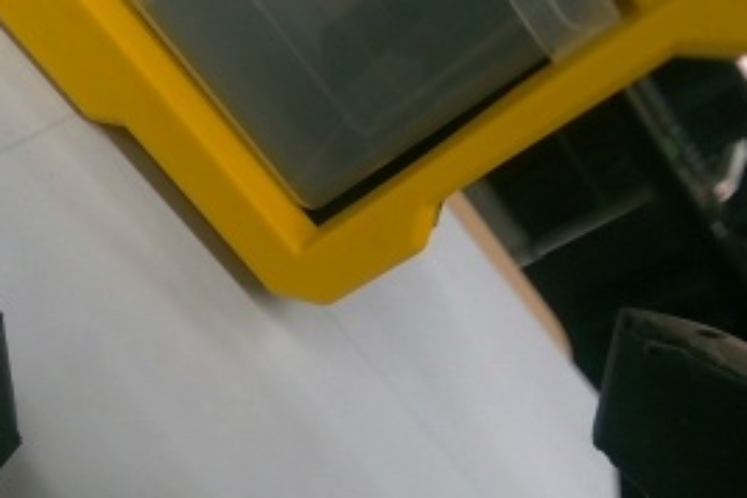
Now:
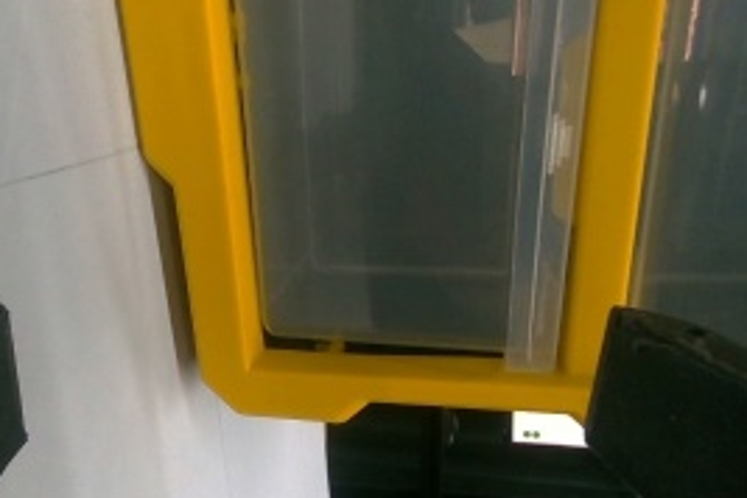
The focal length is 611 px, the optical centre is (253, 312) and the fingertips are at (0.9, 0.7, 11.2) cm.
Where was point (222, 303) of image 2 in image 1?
[235, 203]
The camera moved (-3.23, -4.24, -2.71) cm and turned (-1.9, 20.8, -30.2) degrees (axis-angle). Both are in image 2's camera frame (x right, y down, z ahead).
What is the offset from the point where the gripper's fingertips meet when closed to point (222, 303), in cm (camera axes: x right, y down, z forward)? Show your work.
Same point in image 1: (235, 203)
Lens distortion: small
Without the rotation = (235, 203) rotated by (1.9, -20.8, 30.2) degrees = (80, 121)
Disparity in y = 121 - 303 = -182 px
Pixels from centre = 121 - 312 = -191 px
Depth = (focal length · move down - pixels from centre · move ahead) / disparity = (611 · (-4.24) - (-191) · (-2.71)) / (-182) = (-2590.64 - 517.61) / (-182) = -3108.25 / (-182) = 17.1 cm
Right of the camera = (x - centre x) · depth / focal length = (222 - 253) · 17.1 / 611 = -0.9 cm
Down from the camera = (y - centre y) · depth / focal length = (303 - 312) · 17.1 / 611 = -0.3 cm
From the fingertips = (right, down, depth) - fingertips = (-0.9, -0.3, 17.1) - (0.9, 0.7, 11.2) = (-1.8, -1.0, 5.9) cm
Would closing now pinch that exact spot? no
